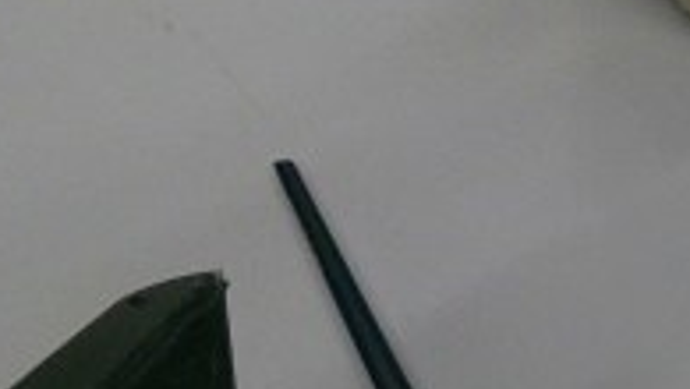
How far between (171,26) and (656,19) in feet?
0.475

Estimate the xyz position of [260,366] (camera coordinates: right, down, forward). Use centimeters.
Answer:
(-2.0, 4.2, 18.9)

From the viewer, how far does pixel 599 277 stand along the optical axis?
7.07 inches

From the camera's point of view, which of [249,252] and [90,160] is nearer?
[249,252]

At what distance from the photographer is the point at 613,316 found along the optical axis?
0.570ft

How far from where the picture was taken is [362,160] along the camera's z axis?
0.212 m

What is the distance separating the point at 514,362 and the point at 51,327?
118 mm

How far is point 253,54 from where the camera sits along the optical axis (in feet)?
0.782

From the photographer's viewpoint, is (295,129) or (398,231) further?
(295,129)

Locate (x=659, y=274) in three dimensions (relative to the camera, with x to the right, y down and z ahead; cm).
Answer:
(7.6, 1.9, 17.6)

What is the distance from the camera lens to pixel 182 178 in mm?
222

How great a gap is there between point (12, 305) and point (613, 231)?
0.156 m

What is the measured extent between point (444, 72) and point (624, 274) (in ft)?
0.257

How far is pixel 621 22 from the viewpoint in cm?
21.5

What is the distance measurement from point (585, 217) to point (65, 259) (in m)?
0.137

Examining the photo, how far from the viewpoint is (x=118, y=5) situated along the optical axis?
260 millimetres

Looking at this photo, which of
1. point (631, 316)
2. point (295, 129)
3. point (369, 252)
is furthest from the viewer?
point (295, 129)

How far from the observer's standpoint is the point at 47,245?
0.221m

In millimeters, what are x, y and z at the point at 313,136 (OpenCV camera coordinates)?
(-8, -16, 219)

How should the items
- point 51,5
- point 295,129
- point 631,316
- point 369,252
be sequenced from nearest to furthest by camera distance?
point 631,316 < point 369,252 < point 295,129 < point 51,5

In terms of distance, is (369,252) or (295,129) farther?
(295,129)

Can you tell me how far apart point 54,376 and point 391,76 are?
161mm

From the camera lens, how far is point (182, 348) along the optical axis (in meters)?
0.085
